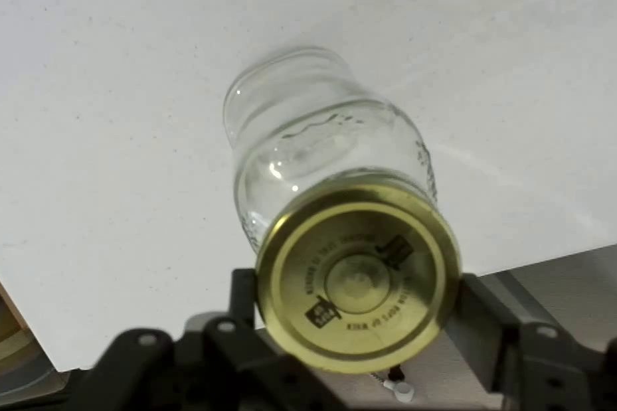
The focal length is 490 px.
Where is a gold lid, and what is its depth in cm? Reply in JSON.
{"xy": [358, 261], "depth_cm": 15.4}
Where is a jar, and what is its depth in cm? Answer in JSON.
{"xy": [349, 234], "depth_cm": 15.3}
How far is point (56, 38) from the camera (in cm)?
27.9
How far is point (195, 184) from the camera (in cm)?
33.8
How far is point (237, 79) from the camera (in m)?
0.299
